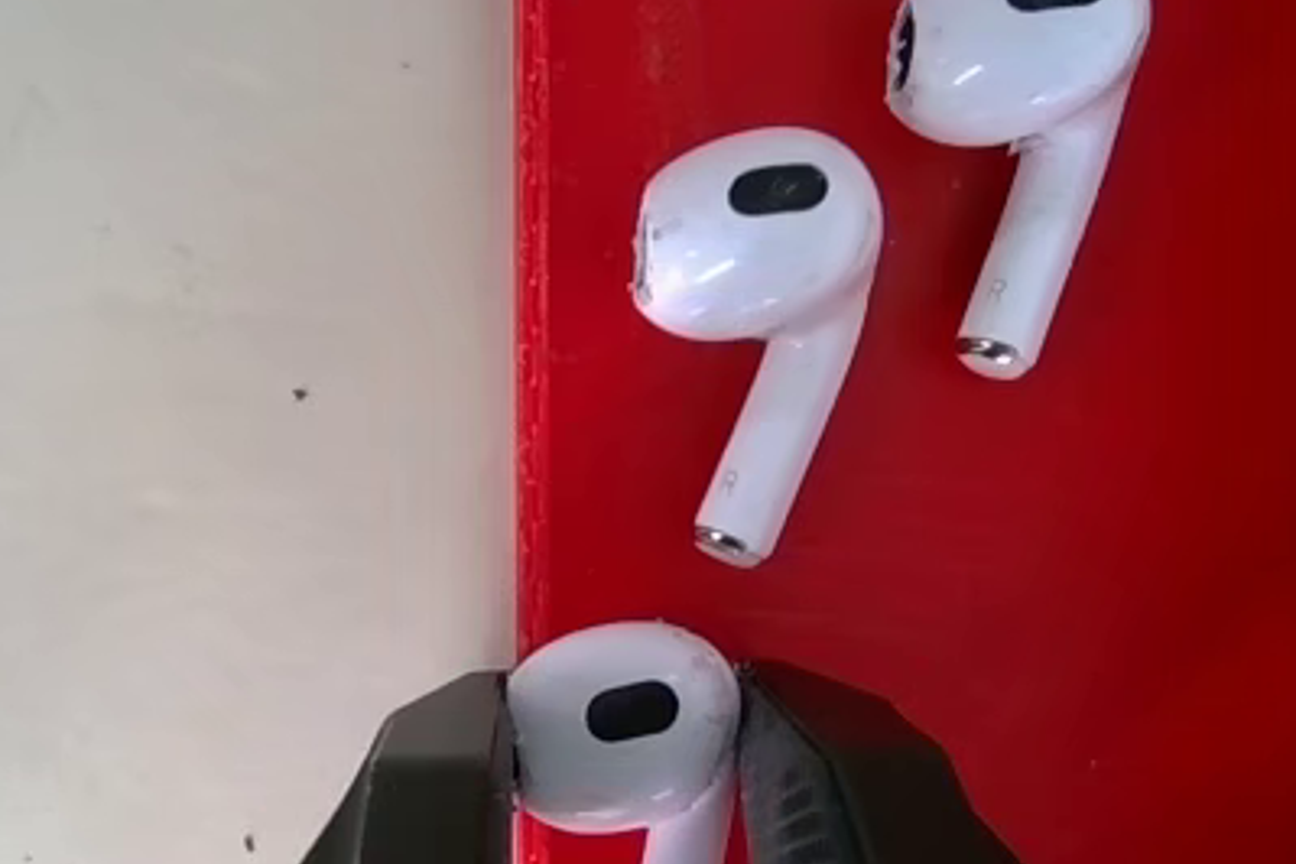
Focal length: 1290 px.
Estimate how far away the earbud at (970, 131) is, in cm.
10.3
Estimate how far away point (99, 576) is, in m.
0.108
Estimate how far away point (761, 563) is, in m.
0.111
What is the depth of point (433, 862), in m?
0.071
